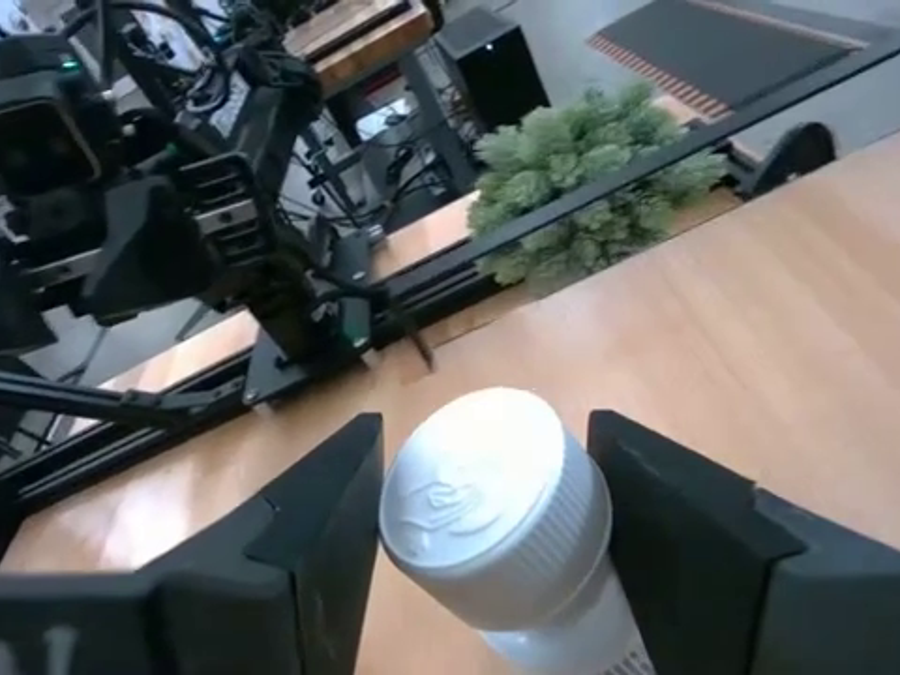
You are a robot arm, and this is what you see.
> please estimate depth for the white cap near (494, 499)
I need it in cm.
8.2
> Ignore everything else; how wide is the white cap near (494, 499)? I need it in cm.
3.2
